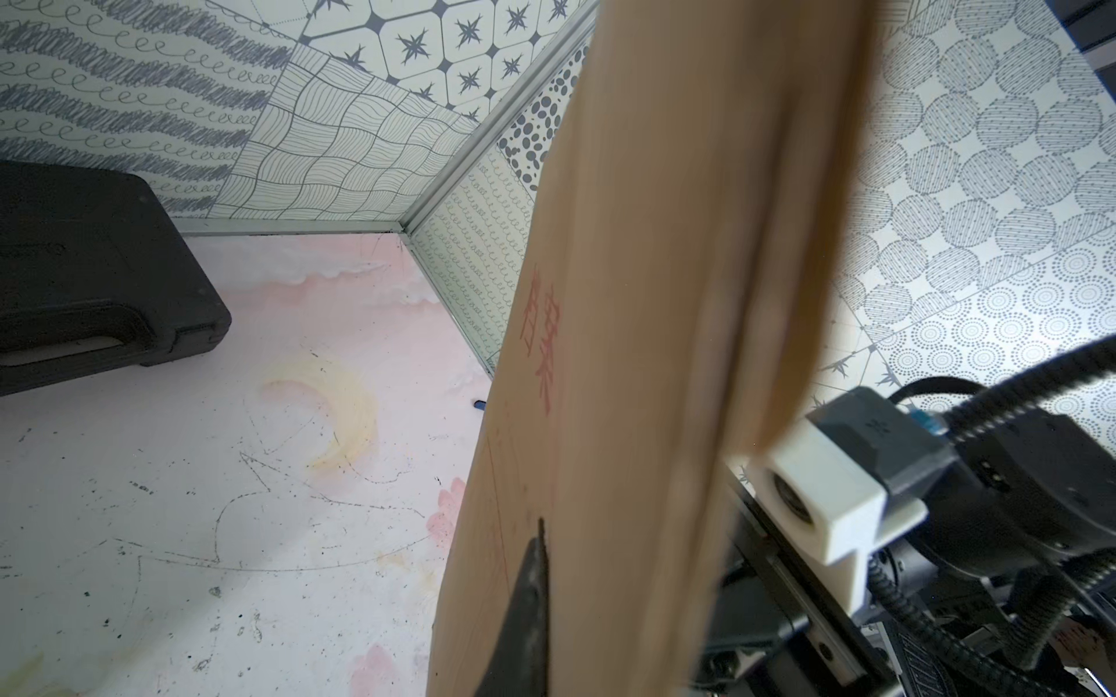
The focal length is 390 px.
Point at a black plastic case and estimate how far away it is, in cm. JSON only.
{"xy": [89, 272], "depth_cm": 34.7}
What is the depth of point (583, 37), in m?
0.69
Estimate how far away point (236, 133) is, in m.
0.46
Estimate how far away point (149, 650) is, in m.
0.31
